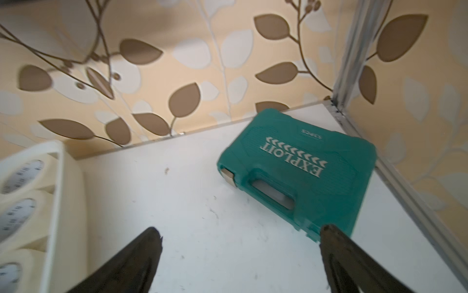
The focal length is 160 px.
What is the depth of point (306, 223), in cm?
23.2
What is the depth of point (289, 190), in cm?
26.6
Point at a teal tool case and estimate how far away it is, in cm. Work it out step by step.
Position in the image: (299, 172)
Opposite edges: (278, 215), (309, 123)
Size in the image = sqrt((309 - 278)^2 + (215 - 123)^2) = 97 px
Actual size ≈ 18.5 cm
Depth = focal length * actual size / size in the image = 160 * 18.5 / 97 = 30.5 cm
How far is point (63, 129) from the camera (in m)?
0.41
